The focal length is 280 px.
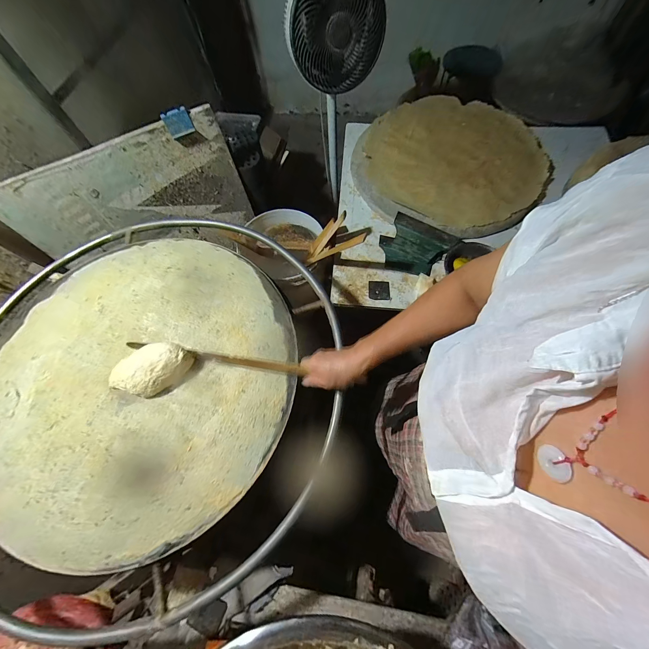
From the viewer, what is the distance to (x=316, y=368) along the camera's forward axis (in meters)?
0.49

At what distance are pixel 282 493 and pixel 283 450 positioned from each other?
17.3cm

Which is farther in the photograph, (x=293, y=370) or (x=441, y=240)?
(x=441, y=240)

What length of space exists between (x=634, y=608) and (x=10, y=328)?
46.91 inches

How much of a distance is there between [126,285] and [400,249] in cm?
72.3

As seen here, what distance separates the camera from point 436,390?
283 millimetres

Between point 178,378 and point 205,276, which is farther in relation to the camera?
point 205,276

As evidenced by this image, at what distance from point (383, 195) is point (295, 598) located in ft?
3.50

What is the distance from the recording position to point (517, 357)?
8.84 inches

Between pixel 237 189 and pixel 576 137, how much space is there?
1248 mm

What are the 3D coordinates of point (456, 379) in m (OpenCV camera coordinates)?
(0.123, 0.051, 0.265)

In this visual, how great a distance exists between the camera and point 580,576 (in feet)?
0.57

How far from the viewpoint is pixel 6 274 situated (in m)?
0.76

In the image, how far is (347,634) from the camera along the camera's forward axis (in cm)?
42.6

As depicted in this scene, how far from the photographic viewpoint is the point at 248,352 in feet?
1.86

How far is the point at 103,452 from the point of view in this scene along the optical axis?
50.6 centimetres

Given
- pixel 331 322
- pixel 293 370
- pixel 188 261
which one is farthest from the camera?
pixel 188 261

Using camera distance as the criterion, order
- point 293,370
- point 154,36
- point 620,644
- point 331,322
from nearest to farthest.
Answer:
1. point 620,644
2. point 293,370
3. point 331,322
4. point 154,36

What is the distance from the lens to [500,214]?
88.0cm

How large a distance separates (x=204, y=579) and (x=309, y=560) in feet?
2.13

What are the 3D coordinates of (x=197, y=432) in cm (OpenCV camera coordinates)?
(-23.1, 19.5, 51.6)

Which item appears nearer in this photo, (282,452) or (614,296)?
(614,296)

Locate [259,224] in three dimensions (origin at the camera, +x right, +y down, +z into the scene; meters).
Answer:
(-0.221, -0.345, 0.974)
